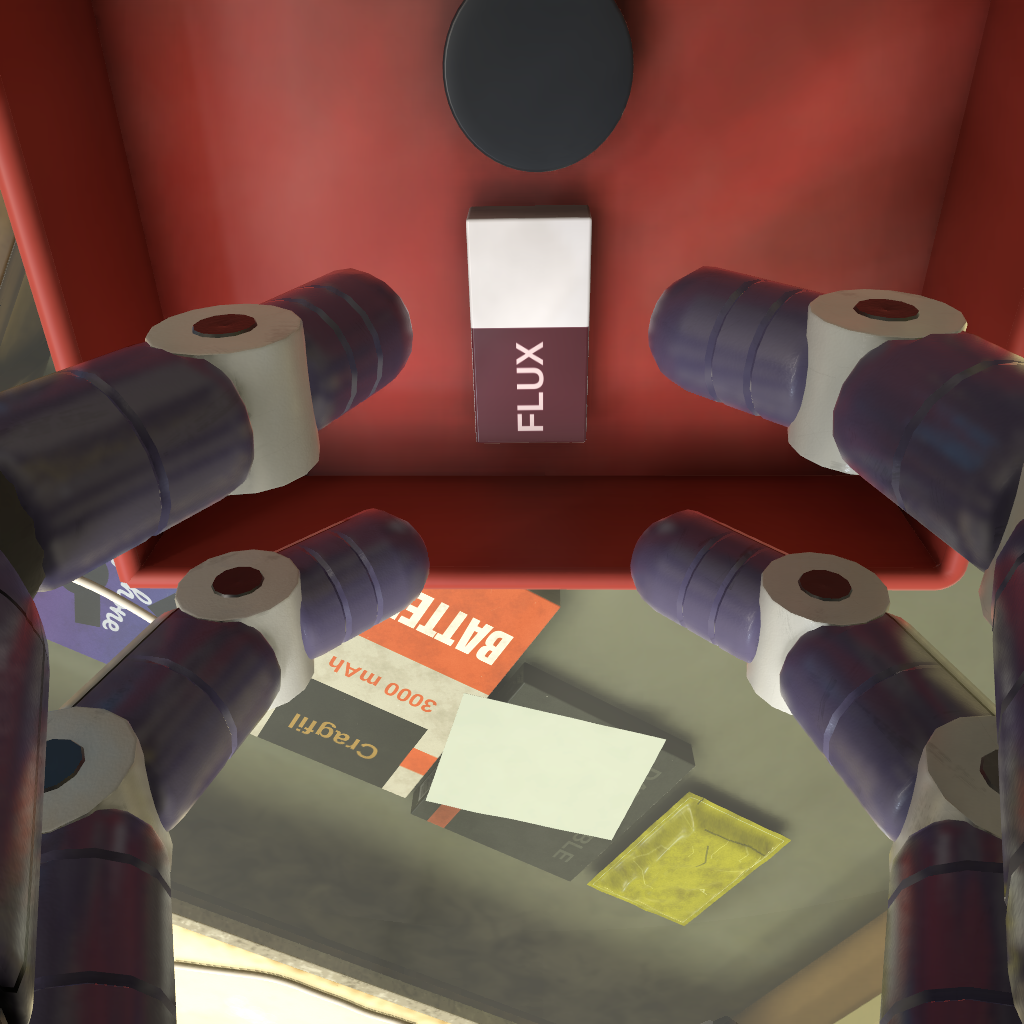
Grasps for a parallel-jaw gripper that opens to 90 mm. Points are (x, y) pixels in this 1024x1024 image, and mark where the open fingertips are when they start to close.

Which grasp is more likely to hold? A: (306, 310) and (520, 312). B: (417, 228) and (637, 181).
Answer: B

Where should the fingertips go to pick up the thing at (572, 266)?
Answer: [[438, 322], [621, 322]]

